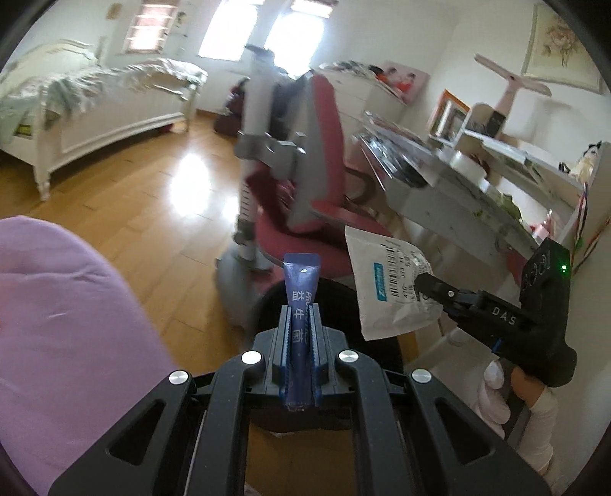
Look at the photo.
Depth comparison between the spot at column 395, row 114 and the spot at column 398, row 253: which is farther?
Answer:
The spot at column 395, row 114.
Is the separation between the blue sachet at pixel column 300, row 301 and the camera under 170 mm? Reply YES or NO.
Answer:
YES.
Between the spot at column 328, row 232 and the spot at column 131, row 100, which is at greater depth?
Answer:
The spot at column 131, row 100.
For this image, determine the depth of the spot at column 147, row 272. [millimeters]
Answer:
Roughly 815 mm.
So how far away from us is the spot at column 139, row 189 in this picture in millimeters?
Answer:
Roughly 1156 mm.
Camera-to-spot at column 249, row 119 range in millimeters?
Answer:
Roughly 566 mm.
